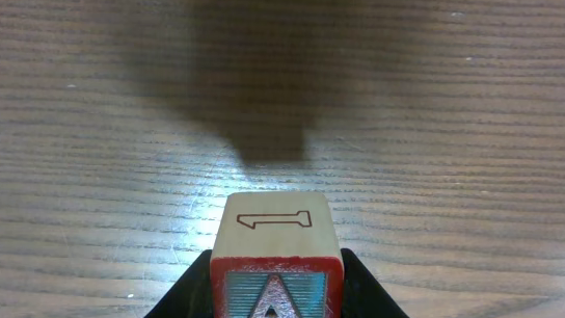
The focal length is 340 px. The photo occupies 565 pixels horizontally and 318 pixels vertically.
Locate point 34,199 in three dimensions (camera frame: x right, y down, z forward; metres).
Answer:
(-0.100, 0.016, 0.132)

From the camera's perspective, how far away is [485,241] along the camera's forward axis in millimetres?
158

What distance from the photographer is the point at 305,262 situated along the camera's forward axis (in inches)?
2.89

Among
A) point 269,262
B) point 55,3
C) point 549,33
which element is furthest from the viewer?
point 549,33

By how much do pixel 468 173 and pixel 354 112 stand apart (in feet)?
0.19

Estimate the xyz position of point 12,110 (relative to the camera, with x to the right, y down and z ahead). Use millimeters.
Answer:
(-101, -18, 120)

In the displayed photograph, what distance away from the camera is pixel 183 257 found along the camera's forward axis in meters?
0.15

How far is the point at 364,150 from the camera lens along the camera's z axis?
0.455ft

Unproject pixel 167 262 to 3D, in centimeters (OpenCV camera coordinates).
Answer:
(-5.0, 4.5, 14.6)

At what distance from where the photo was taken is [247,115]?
130 millimetres

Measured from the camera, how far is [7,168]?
12.7cm

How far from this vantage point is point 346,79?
129mm

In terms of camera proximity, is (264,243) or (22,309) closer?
(264,243)

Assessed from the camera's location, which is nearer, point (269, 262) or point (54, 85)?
point (269, 262)

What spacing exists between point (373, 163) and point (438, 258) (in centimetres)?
5.8

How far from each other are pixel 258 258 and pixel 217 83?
7.4 centimetres

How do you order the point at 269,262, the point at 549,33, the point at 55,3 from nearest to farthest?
the point at 269,262 → the point at 55,3 → the point at 549,33

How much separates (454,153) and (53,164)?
16.2 centimetres

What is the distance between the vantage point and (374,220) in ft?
0.49

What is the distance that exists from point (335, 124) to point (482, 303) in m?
0.12

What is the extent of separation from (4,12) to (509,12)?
0.18 m

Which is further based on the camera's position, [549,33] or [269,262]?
[549,33]

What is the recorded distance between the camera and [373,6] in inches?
4.81
